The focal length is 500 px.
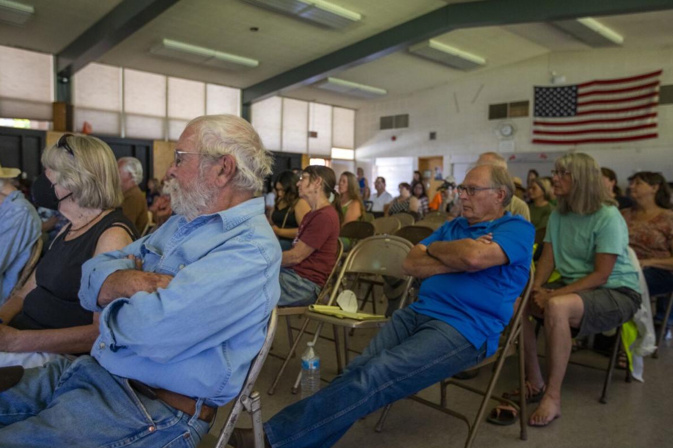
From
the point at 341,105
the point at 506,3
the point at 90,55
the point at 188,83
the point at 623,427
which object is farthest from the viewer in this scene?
the point at 341,105

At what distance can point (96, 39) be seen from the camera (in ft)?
29.4

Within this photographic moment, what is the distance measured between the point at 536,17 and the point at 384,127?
8.26 m

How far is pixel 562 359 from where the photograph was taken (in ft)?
8.67

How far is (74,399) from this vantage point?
123 cm

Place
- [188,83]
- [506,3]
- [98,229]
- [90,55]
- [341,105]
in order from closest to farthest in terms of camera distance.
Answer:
[98,229] → [506,3] → [90,55] → [188,83] → [341,105]

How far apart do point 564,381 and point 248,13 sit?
7.97 meters

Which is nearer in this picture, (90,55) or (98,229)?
(98,229)

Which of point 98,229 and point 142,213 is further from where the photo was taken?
point 142,213

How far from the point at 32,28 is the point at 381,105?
9760mm

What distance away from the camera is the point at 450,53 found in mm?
11349

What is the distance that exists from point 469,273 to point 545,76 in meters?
11.7

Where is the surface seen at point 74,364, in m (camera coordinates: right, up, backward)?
(-0.70, -0.38, -1.35)

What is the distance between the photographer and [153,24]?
9279mm

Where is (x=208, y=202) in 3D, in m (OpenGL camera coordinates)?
(-0.37, 0.06, -1.46)

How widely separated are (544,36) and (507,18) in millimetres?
3431

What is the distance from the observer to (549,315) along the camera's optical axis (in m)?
2.67

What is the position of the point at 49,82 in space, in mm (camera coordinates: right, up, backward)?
(-6120, 3018, -10782)

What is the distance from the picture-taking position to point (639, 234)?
373 centimetres

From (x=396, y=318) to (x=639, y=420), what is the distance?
1.47 metres

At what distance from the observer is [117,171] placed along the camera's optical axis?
2032 mm

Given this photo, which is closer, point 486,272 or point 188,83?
point 486,272

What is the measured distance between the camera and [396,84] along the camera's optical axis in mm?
14120
